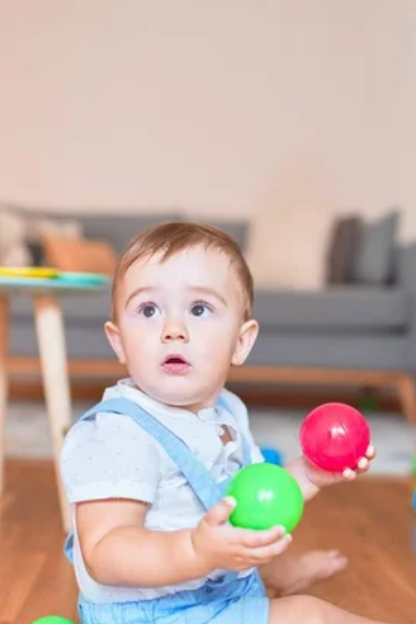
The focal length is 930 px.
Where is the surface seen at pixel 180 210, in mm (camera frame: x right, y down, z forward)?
(-137, -495, 4574)

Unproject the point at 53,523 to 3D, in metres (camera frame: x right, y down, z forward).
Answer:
(-0.29, 0.40, 1.72)

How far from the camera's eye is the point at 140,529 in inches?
34.1

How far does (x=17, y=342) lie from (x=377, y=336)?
4.52 feet

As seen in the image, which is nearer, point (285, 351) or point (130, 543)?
point (130, 543)

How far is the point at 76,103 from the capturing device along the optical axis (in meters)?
4.70

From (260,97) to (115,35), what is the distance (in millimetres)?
780

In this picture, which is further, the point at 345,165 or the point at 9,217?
the point at 345,165

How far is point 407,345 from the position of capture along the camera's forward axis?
140 inches

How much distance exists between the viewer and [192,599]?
0.96 meters

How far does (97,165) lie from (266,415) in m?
1.74

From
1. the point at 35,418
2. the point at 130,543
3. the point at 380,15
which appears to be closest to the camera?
the point at 130,543

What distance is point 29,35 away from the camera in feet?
15.3

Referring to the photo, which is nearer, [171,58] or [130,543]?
[130,543]

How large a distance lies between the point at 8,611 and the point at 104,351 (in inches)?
92.3

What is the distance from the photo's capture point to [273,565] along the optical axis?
125cm

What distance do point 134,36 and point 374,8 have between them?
46.3 inches

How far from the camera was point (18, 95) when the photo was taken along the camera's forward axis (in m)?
4.71

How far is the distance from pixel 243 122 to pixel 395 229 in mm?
1204

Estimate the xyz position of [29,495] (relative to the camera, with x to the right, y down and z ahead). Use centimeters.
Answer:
(-38, 39, 196)

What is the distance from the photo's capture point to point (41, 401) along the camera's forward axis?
13.1ft

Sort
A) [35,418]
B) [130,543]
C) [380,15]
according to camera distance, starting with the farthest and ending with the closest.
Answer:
[380,15] > [35,418] > [130,543]

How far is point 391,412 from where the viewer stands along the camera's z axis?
404 centimetres
